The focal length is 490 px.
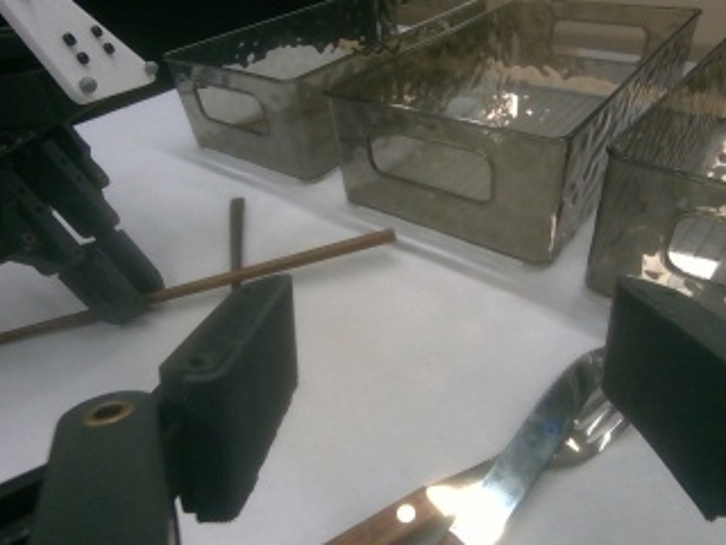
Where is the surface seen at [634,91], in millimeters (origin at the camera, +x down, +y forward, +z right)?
(-105, 273, 158)

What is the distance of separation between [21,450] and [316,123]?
24.7 centimetres

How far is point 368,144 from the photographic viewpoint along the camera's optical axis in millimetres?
296

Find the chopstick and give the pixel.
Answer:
(264, 266)

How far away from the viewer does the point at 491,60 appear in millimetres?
442

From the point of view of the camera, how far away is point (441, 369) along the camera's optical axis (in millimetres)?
223

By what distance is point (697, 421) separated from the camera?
0.238 ft

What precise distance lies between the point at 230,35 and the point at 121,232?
255 millimetres

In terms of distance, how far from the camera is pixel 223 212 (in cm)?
35.5

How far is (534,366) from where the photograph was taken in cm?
21.6

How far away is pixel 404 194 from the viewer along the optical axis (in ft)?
0.982

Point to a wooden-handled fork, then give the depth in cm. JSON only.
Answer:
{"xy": [575, 450], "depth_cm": 18.0}

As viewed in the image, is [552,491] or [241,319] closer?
[241,319]

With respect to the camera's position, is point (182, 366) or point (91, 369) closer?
point (182, 366)

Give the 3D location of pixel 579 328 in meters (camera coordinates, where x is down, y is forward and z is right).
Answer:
(0.027, 0.229, 0.104)

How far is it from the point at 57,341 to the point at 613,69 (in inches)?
18.13

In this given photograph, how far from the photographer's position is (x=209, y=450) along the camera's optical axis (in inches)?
2.68

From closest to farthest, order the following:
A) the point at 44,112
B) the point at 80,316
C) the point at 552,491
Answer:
1. the point at 552,491
2. the point at 44,112
3. the point at 80,316

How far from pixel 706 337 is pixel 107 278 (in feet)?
0.828
